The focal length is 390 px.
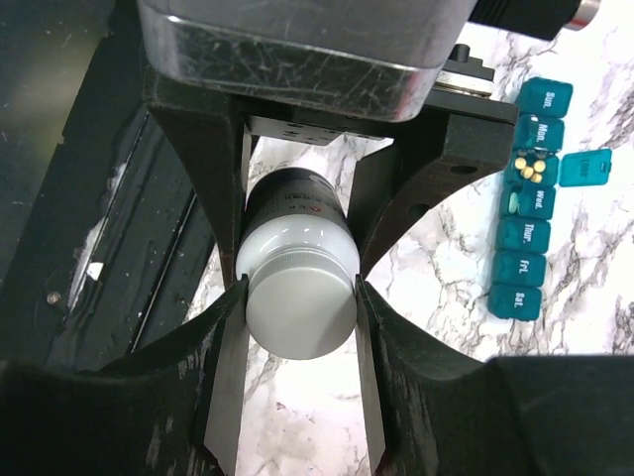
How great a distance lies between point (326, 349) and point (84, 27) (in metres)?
0.362

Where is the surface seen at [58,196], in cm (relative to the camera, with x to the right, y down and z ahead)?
(-22.8, -3.8, 33.7)

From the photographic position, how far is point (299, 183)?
0.177 meters

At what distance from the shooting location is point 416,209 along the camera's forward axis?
0.469 feet

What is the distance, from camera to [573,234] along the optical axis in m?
0.350

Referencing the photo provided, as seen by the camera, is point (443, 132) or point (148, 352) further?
point (443, 132)

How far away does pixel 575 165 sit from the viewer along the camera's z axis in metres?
0.314

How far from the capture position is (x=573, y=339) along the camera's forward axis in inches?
13.86

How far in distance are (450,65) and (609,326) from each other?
1.180 feet

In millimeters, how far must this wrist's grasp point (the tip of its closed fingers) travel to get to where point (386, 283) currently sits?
210

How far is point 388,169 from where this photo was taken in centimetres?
14.7

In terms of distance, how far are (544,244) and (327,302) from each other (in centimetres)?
27.0

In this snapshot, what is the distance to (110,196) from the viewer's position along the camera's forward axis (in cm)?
33.8

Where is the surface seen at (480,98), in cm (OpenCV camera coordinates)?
(4.3, -3.8, 10.3)

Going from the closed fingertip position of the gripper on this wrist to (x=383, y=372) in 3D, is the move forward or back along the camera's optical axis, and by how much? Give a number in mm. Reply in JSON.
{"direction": "back", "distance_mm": 59}

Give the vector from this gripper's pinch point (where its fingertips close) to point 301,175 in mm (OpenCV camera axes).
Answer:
(-3, -51, 39)

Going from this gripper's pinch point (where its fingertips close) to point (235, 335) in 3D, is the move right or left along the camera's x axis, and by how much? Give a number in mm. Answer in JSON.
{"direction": "left", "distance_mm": 19}

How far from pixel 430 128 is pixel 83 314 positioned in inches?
13.67

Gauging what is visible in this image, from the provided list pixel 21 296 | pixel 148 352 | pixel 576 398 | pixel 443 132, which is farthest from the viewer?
pixel 21 296

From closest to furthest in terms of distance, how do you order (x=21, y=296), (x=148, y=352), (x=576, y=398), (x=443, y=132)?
(x=576, y=398), (x=148, y=352), (x=443, y=132), (x=21, y=296)

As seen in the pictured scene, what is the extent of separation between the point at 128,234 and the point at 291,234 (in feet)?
0.830

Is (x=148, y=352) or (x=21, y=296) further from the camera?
(x=21, y=296)

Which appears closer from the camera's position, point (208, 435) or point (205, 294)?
point (208, 435)

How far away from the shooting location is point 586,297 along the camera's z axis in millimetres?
352

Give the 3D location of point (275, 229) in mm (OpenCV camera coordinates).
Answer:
(-17, -4, 147)

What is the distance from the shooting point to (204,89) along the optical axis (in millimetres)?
94

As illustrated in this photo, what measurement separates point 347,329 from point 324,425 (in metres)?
0.252
